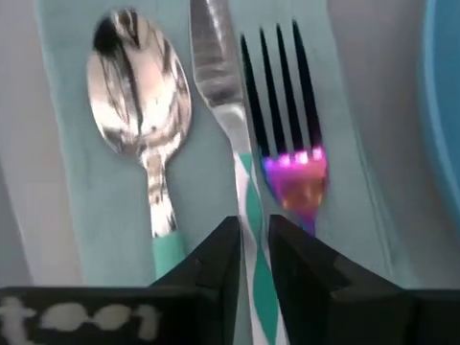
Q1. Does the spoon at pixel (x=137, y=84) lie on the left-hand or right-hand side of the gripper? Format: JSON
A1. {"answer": "left"}

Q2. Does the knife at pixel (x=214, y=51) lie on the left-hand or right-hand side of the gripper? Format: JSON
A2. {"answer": "left"}

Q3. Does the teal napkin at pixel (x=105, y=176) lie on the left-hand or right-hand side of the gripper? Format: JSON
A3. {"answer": "left"}

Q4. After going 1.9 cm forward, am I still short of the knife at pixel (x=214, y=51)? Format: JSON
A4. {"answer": true}

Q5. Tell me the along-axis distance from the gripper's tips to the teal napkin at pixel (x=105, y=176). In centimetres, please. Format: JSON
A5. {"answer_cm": 2.4}

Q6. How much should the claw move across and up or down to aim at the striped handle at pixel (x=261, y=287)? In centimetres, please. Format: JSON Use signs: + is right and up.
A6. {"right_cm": 0.2, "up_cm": -2.2}

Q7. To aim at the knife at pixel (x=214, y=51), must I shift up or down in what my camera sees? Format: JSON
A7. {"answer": "up"}

